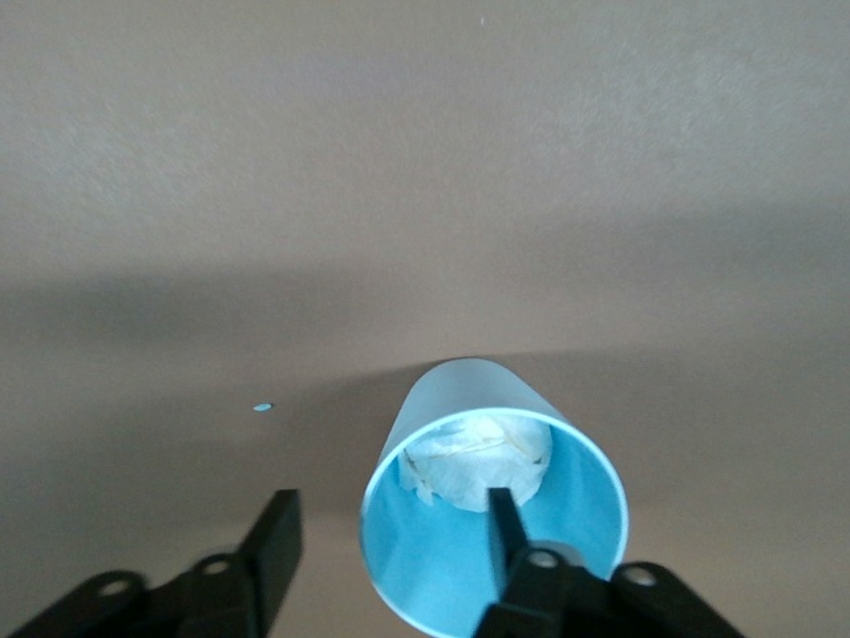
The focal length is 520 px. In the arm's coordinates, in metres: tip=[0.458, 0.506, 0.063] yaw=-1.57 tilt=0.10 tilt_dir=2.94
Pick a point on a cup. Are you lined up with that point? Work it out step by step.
Cup: pixel (426, 552)
Going straight down, the gripper lands at: (401, 450)
Error right in the picture: about 0.010 m
Error up in the picture: about -0.025 m
Picture right, in the arm's axes = (cos(yaw), sin(yaw)) = (cos(-1.57), sin(-1.57)) = (0.001, -1.000)
Picture up, in the arm's axes = (-sin(yaw), cos(yaw)) = (1.000, 0.001)
Move = error right * picture right + error up * picture up = 0.010 * (0.001, -1.000) + (-0.025) * (1.000, 0.001) = (-0.025, -0.010) m
Goal = tip + move = (0.458, 0.506) + (-0.025, -0.010) = (0.433, 0.496) m
Distance to move = sqrt((-0.025)^2 + (-0.010)^2) = 0.027 m
Lined up (within 0.02 m)? 0.027 >= 0.02, so no
